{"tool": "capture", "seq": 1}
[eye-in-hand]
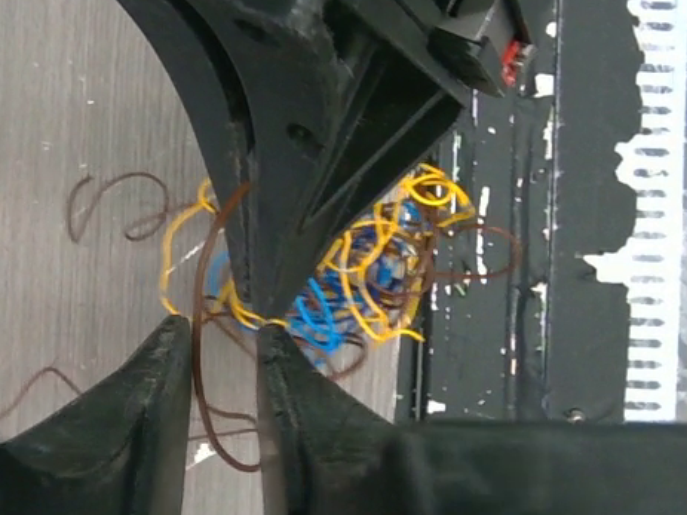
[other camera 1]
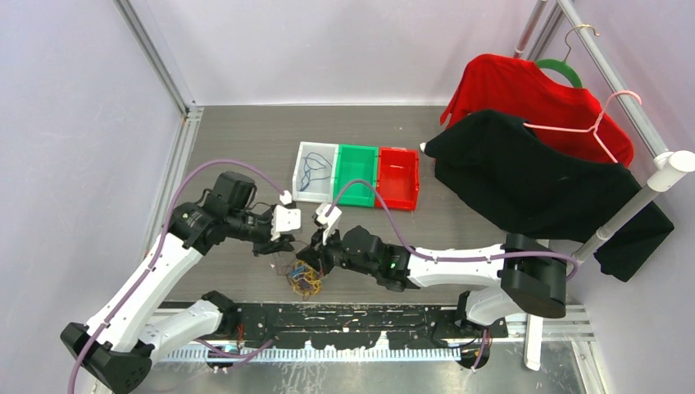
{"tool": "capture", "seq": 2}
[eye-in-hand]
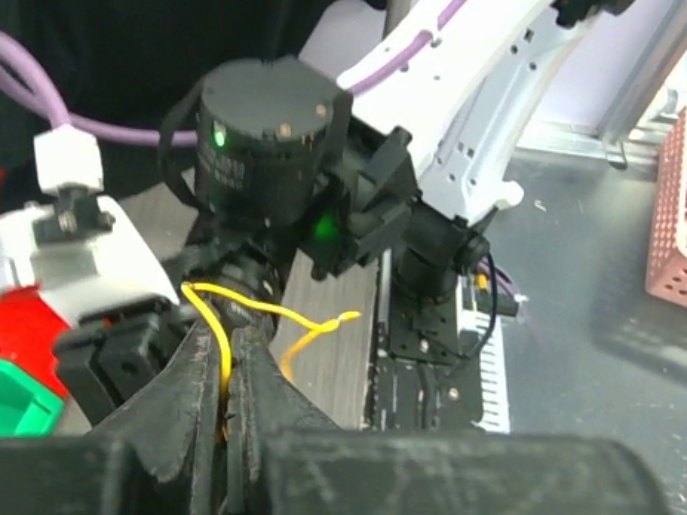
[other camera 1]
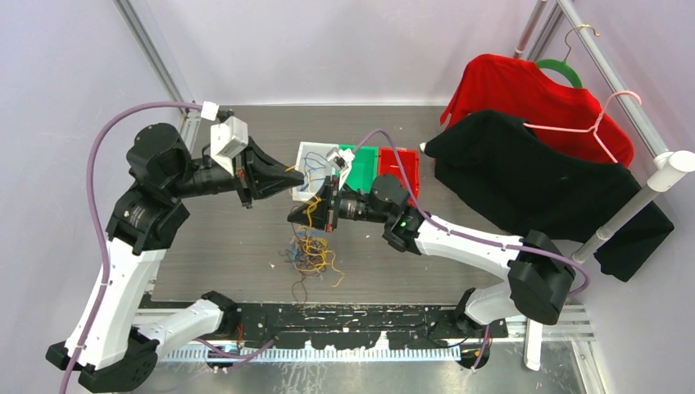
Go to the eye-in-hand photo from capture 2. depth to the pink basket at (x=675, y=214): 30 inches.
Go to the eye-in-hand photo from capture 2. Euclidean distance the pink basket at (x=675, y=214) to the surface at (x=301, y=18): 18 inches.
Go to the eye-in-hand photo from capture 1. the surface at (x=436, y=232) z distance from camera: 14 inches.
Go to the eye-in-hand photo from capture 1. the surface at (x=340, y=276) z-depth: 14 inches.
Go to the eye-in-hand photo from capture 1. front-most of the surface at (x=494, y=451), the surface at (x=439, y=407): The surface at (x=494, y=451).
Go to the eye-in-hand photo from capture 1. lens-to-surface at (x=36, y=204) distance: 13 inches.
